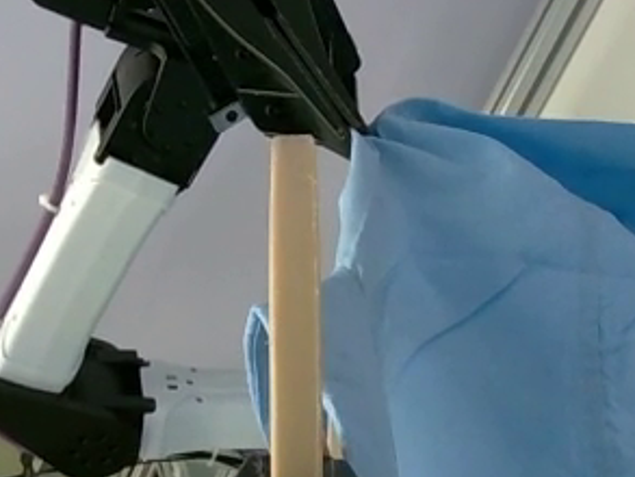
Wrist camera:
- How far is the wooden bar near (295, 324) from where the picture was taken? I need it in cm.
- about 11.4 cm
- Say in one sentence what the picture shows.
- A black and white robot arm holds up a piece of blue fabric behind an upright tan bar, with a plain greyish wall in the background.
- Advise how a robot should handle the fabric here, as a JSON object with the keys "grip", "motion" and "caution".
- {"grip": "pinch a folded edge firmly", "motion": "lift and move slowly so it hangs freely", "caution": "avoid snagging it on nearby objects"}
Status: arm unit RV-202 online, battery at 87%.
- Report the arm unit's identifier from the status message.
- The arm unit's identifier is RV-202.
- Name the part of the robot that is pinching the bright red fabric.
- The fabric is blue rather than red, and the black gripper at the end of the arm is pinching it.
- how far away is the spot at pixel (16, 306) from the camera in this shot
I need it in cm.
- about 55.9 cm
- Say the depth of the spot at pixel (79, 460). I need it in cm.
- about 59.3 cm
